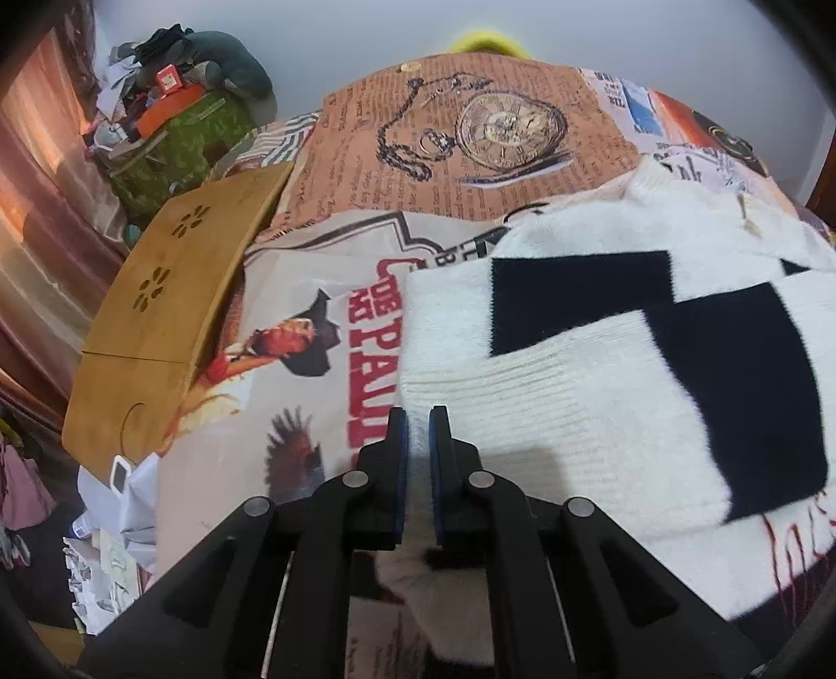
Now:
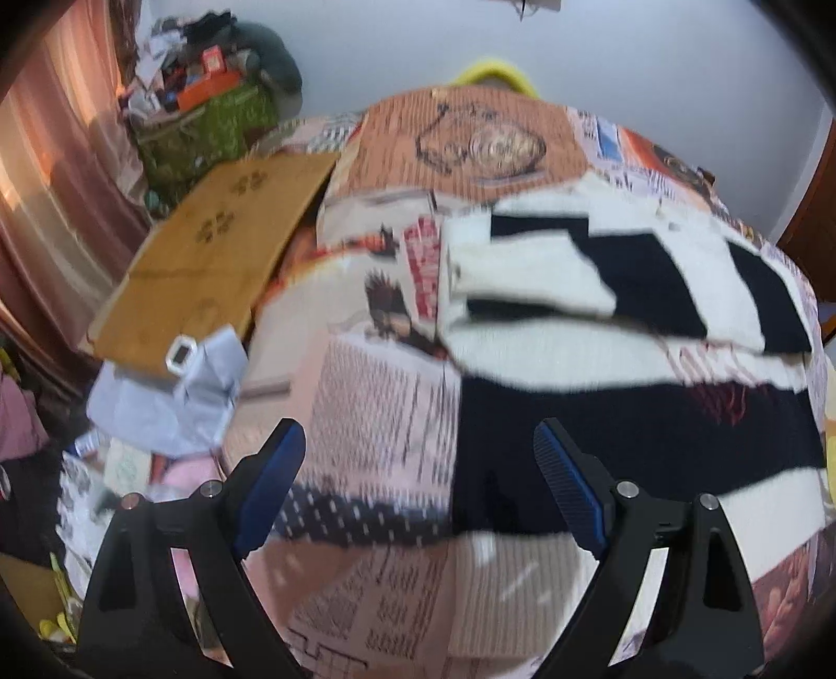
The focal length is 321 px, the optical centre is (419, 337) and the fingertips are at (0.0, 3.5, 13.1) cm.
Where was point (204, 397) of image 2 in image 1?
[145, 536]
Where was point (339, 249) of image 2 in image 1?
[242, 358]
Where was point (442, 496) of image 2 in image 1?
out of view
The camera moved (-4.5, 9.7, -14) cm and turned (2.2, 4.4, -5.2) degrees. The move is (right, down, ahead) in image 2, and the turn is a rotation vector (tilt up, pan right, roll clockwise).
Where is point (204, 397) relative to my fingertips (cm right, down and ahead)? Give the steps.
In image 1: (145, 536)
Lens distortion: too large to triangulate
Estimated depth ≈ 27.3 cm
Right of the camera ≈ -22.2 cm
Down from the camera ≈ 6.2 cm
Offset = (right, down, depth) − fingertips = (-22.2, 6.2, 27.3) − (0.0, 3.5, 13.1) = (-22.2, 2.7, 14.2) cm
Would closing now pinch that exact spot? no
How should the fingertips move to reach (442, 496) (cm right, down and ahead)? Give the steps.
In image 1: out of view, so can't triangulate
Estimated depth ≈ 17.4 cm
Right of the camera ≈ 1.4 cm
Down from the camera ≈ 9.4 cm
Offset = (right, down, depth) − fingertips = (1.4, 9.4, 17.4) − (0.0, 3.5, 13.1) = (1.4, 5.9, 4.3) cm
Would closing now pinch that exact spot? no
